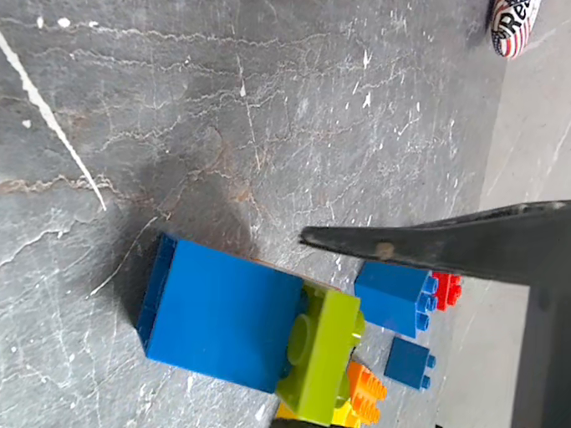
(1) Find the distance between the surface at 49,368 and the camera. Measure in centimeters.
Solution: 14.7 centimeters
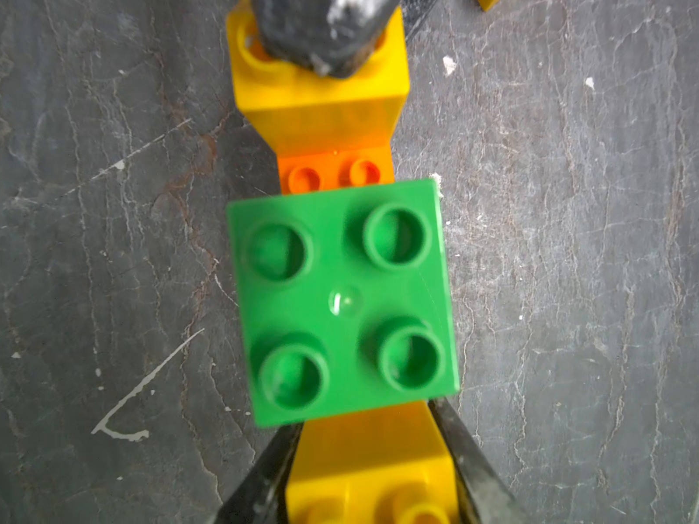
(2) Find the distance between the surface at 90,115 and the camera. Measure in centimeters.
Solution: 13.0 centimeters
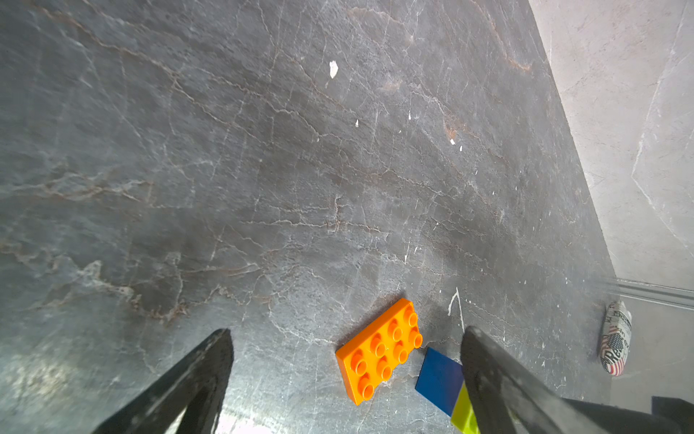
(3) Find the distance between the surface at 404,390 and the camera. Measure in centimeters.
Solution: 18.4 centimeters
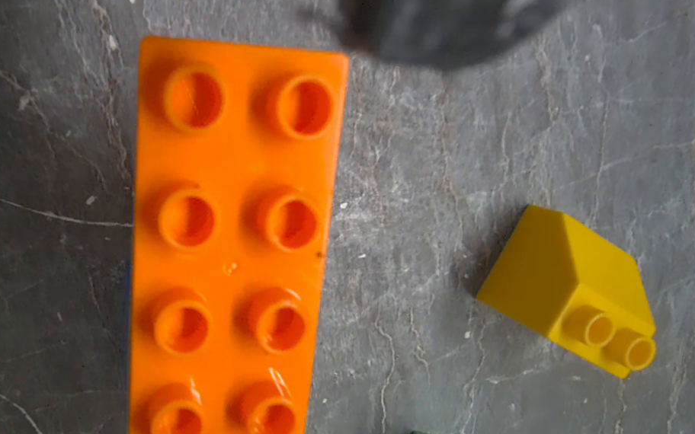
(4) Find the distance between the surface at 290,164 and the camera. Measure in centimeters.
Solution: 7.5 centimeters
